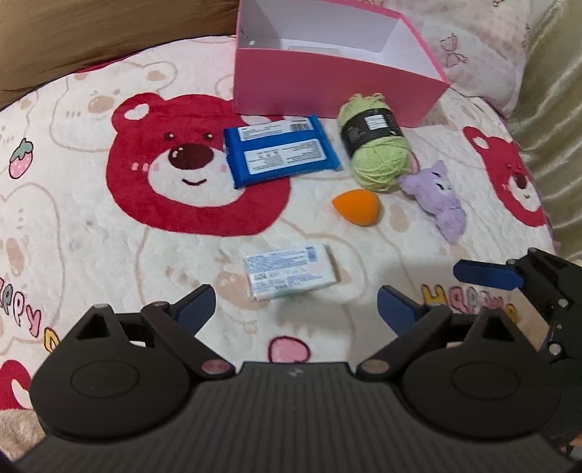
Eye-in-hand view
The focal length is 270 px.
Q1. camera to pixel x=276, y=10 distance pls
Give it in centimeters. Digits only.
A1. 34.9

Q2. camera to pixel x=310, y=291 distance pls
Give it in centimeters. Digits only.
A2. 26.1

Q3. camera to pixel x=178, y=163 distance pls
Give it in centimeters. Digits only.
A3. 29.0

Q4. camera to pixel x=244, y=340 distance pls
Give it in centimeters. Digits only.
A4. 22.8

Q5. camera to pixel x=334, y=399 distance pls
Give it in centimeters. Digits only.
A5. 4.9

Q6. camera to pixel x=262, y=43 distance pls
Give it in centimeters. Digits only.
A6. 39.9

